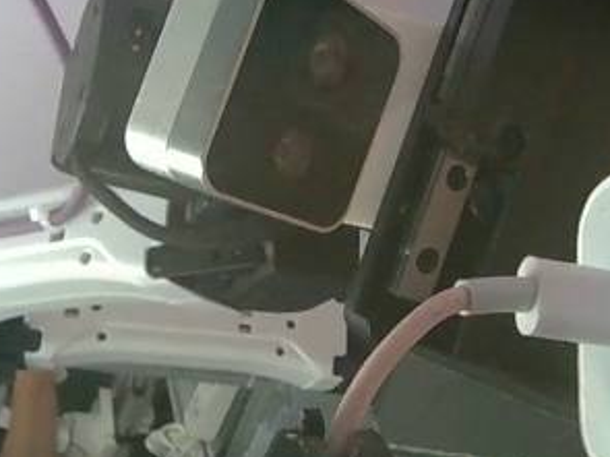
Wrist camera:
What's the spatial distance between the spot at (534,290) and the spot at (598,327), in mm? 10
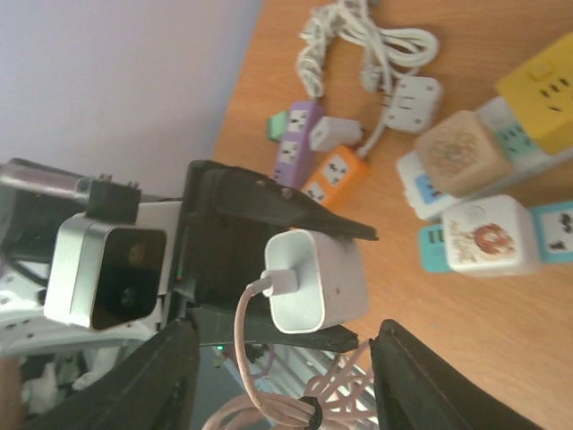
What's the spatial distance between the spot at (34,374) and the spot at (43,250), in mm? 1446
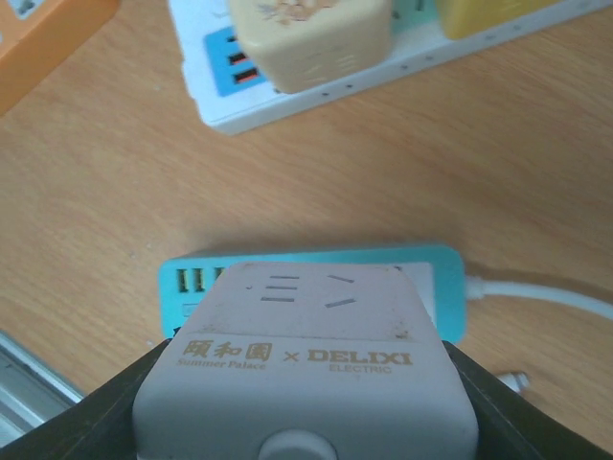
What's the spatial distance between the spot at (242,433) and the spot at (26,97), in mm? 285
